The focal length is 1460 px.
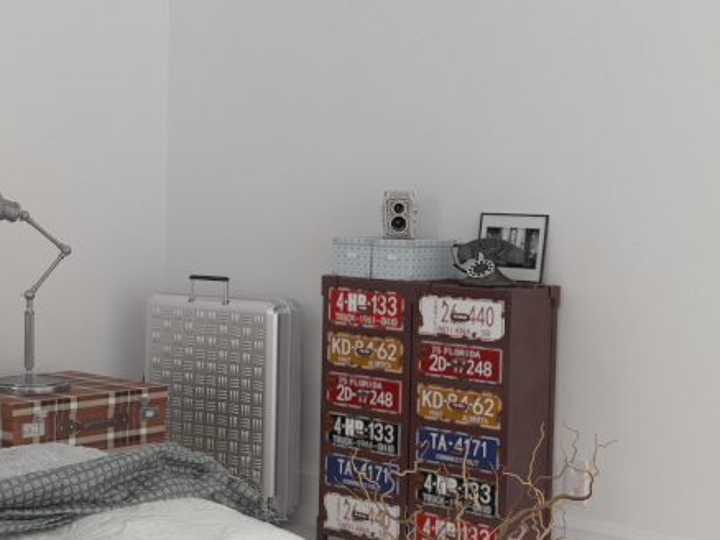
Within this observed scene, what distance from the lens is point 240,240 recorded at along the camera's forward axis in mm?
5511

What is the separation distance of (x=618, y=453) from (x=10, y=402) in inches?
73.3

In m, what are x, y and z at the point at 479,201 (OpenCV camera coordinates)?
(0.39, -0.23, 4.82)

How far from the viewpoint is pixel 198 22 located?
5.62 meters

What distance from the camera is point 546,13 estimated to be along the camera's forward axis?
4637 mm

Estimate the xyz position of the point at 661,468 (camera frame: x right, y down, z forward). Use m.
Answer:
(0.89, 0.59, 4.43)

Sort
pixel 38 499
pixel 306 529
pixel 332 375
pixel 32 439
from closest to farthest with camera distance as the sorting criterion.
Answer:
pixel 38 499, pixel 32 439, pixel 332 375, pixel 306 529

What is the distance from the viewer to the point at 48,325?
5.34m

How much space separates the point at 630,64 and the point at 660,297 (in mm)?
705

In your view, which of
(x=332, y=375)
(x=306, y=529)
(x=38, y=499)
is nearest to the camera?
(x=38, y=499)

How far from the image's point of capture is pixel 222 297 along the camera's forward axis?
523 centimetres

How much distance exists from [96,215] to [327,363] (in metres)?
1.20

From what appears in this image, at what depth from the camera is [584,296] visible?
4.58 m

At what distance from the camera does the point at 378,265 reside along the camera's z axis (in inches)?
187

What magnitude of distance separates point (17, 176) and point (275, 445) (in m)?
1.34

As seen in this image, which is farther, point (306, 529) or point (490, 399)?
point (306, 529)

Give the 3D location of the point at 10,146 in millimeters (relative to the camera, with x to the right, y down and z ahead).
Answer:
(-1254, -443, 5159)

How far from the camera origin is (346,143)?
5.17 m

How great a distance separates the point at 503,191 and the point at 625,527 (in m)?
1.12

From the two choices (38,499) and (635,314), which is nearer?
(38,499)

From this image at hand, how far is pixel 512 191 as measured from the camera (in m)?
4.74

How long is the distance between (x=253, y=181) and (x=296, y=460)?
1.06 metres
